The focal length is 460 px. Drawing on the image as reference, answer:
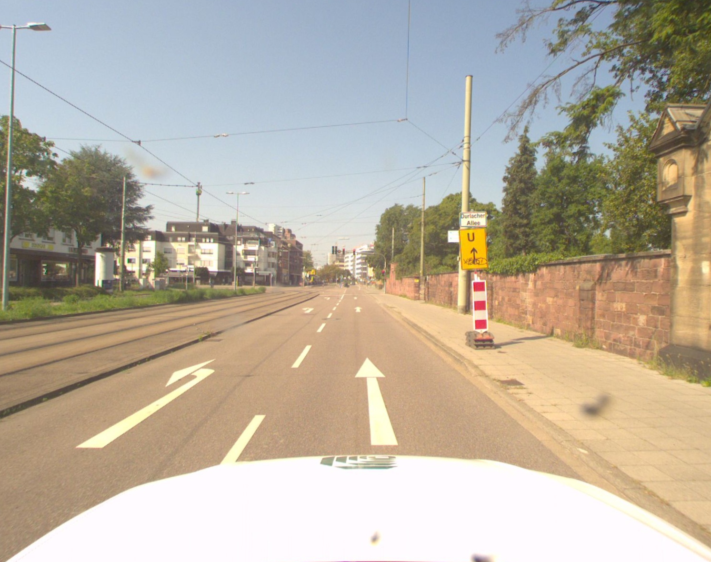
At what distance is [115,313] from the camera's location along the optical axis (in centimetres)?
2057

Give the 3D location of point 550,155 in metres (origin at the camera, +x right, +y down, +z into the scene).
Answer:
(3.41, -2.16, 8.06)

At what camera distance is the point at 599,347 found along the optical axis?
9636 millimetres

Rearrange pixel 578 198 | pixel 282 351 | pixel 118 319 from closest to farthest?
pixel 282 351
pixel 118 319
pixel 578 198

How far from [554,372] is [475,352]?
232cm

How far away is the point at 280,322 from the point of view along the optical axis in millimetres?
17911

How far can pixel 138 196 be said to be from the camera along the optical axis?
204 feet

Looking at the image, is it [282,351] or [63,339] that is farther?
[63,339]

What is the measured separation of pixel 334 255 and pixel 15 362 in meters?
53.4

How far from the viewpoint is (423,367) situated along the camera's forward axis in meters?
8.10

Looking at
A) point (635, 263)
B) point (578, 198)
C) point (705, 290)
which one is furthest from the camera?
point (578, 198)

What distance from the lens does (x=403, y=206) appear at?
244ft

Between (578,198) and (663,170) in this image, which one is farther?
(578,198)

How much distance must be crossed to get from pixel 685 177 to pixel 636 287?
7.30 ft

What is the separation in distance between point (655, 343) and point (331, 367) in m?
5.47

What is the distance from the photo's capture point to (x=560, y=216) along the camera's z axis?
172 feet

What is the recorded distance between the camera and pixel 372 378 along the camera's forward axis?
7.18 m

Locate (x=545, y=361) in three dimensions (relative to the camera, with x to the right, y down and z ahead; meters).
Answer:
(3.31, 1.39, 8.07)

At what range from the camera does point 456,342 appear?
421 inches

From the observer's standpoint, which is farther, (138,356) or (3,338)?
(3,338)

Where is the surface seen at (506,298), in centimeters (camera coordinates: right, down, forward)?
(516, 58, 1578)

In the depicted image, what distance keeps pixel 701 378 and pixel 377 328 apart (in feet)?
31.4

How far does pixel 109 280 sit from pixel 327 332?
110 feet
